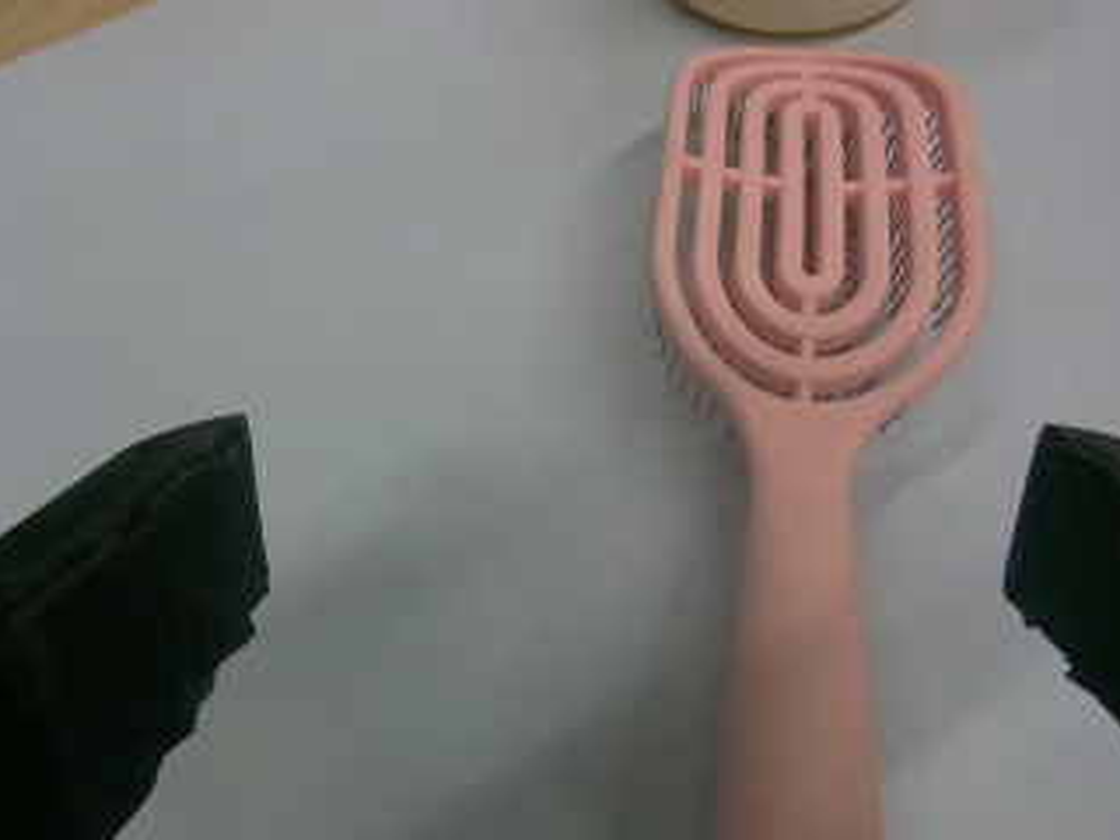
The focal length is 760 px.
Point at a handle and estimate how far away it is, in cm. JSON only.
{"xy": [796, 785], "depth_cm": 12.5}
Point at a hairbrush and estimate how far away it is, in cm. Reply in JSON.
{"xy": [817, 257], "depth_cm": 17.2}
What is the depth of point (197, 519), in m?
0.074
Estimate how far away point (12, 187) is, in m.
0.254
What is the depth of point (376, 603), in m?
0.177
